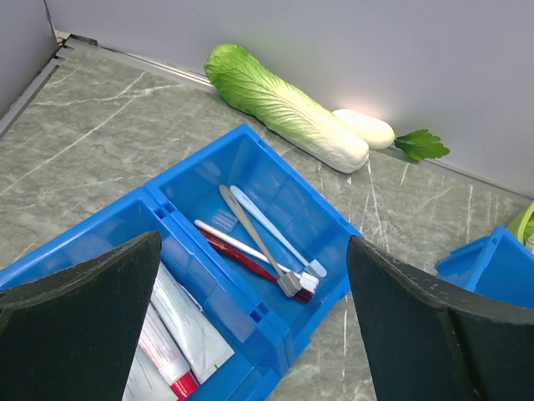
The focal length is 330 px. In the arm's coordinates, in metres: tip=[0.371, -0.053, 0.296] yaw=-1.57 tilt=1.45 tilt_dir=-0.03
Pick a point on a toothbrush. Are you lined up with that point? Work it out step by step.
Toothbrush: at (314, 267)
Where the gripper would land if lowered vertically: (187, 337)
Offset right in the picture ≈ 0.154 m
Offset up in the picture ≈ 0.098 m
Picture right, in the arm's axes = (cos(yaw), sin(yaw)) = (cos(-1.57), sin(-1.57)) = (0.001, -1.000)
Picture up, in the arm's axes = (-sin(yaw), cos(yaw)) = (1.000, 0.001)
Move = offset right × picture right + offset up × picture up = 0.154 × (0.001, -1.000) + 0.098 × (1.000, 0.001) = (0.098, -0.154) m
Target = tip + move = (0.371, -0.053) + (0.098, -0.154) = (0.469, -0.207) m
Length of the move = √(0.098² + (-0.154)²) = 0.183 m
Lined up (within 0.02 m)? 0.183 ≥ 0.02, so no
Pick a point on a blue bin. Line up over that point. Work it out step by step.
Blue bin: at (239, 160)
Where the gripper would land if lowered vertically: (187, 337)
Offset right in the picture ≈ 0.033 m
Offset up in the picture ≈ 0.216 m
Picture right, in the arm's axes = (cos(yaw), sin(yaw)) = (cos(-1.57), sin(-1.57)) = (0.001, -1.000)
Picture up, in the arm's axes = (-sin(yaw), cos(yaw)) = (1.000, 0.001)
Move = offset right × picture right + offset up × picture up = 0.033 × (0.001, -1.000) + 0.216 × (1.000, 0.001) = (0.216, -0.033) m
Target = tip + move = (0.371, -0.053) + (0.216, -0.033) = (0.587, -0.086) m
Length of the move = √(0.216² + (-0.033)²) = 0.219 m
Lined up already (within 0.02 m)? 0.219 ≥ 0.02, so no
